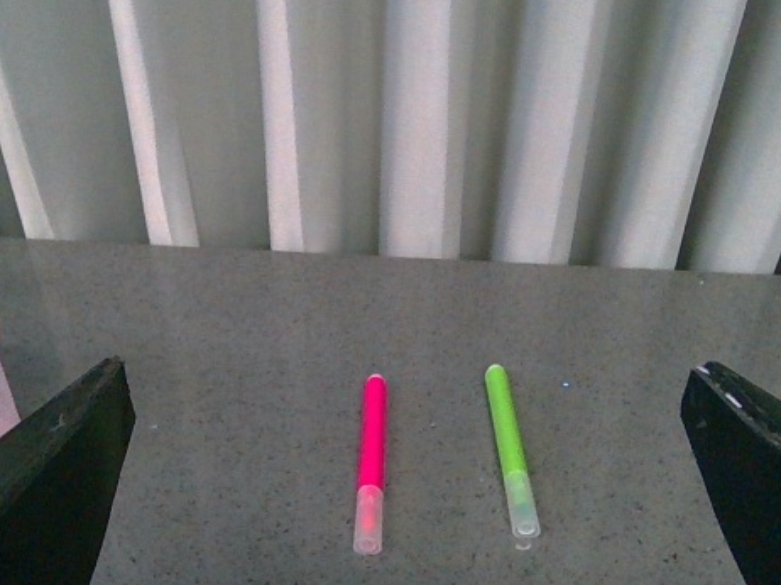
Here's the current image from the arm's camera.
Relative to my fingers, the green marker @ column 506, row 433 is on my right.
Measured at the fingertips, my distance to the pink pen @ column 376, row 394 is 381 millimeters.
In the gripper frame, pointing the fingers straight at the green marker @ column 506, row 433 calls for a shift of 99 millimeters right and 264 millimeters down.
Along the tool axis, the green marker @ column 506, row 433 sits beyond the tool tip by 237 millimeters.
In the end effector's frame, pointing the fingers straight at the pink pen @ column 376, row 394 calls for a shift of 16 millimeters right and 265 millimeters down.
